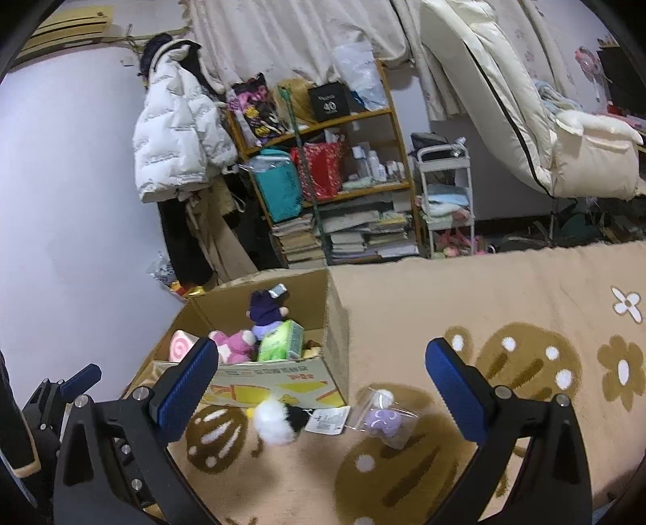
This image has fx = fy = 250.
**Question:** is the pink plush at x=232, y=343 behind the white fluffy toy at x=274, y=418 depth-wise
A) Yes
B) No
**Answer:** A

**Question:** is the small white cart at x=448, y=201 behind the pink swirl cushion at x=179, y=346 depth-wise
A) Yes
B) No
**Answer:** A

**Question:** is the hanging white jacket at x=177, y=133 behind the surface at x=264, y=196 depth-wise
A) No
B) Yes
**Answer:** A

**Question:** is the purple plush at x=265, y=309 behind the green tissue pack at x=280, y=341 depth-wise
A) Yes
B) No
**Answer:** A

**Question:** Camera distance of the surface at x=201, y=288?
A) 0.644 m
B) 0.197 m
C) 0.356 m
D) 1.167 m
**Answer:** D

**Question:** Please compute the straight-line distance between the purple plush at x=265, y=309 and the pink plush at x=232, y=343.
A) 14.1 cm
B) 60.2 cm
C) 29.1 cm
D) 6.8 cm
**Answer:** D

